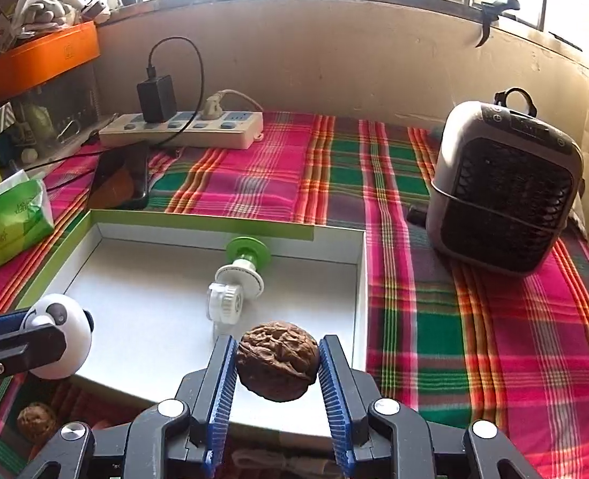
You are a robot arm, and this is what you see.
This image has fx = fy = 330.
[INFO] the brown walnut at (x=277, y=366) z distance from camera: 4 inches
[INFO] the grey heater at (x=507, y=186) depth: 8 inches
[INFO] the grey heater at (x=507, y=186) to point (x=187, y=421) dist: 9 inches
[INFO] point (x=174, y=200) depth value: 13 inches
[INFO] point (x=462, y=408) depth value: 7 inches
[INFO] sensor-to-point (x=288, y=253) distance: 10 inches
